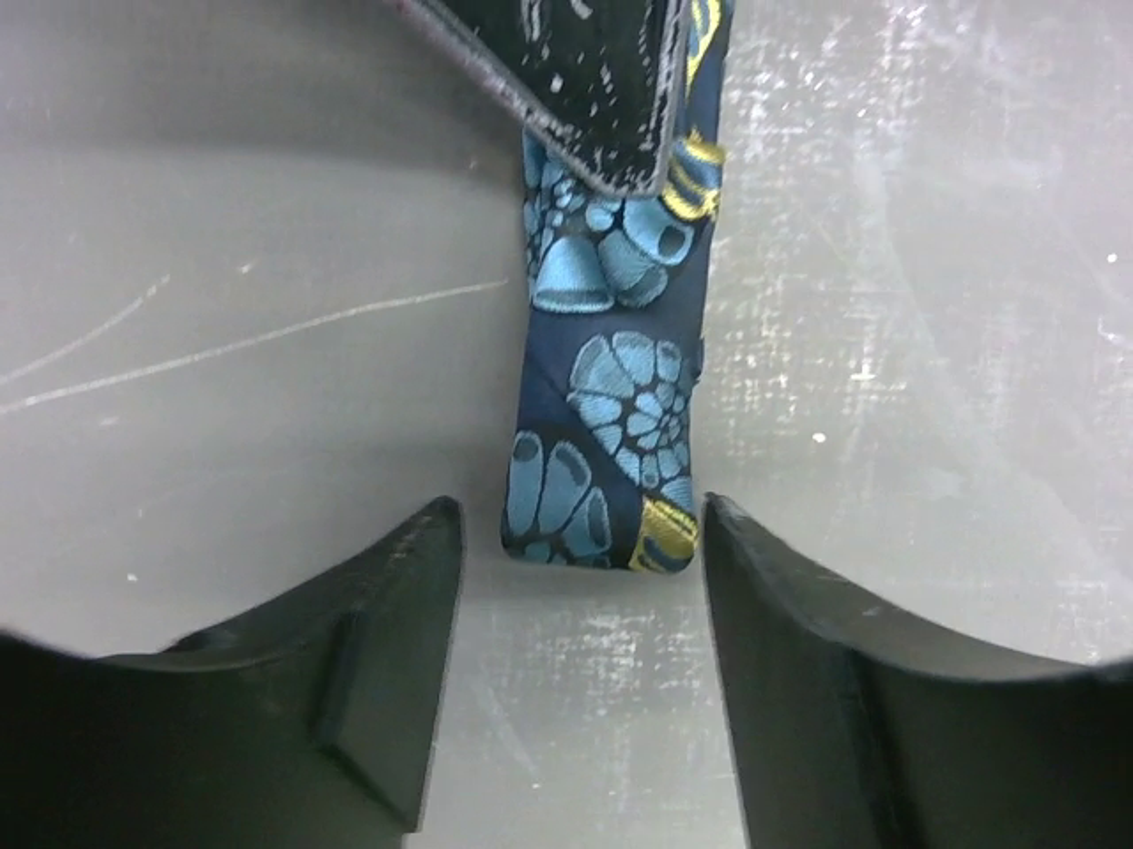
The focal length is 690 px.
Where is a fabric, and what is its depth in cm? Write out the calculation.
Location: (599, 476)
Opposite edges: (530, 276), (705, 287)
Size in pixels = √((705 − 530)² + (287 − 276)²) = 175 px
Physical size ≈ 3.5 cm
Distance from the camera = focal length × physical size ÷ size in pixels = 690 × 3.5 ÷ 175 = 13.8 cm
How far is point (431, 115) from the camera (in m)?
0.142
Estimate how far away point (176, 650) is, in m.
0.072
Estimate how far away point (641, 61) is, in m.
0.112
